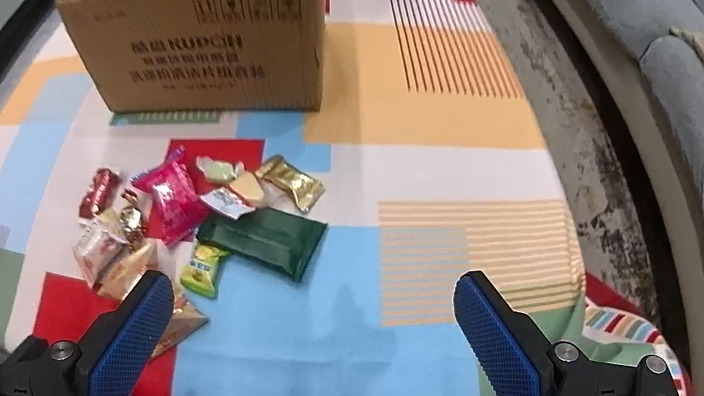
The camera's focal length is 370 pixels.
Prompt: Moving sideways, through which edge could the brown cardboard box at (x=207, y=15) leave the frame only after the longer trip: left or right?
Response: right

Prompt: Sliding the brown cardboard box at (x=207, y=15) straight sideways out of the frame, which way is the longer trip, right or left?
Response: right

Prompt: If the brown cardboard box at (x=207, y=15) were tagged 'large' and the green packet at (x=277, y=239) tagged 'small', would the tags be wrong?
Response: no

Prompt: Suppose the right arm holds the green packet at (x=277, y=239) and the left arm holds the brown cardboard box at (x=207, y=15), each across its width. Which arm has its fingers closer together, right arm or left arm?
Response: right arm

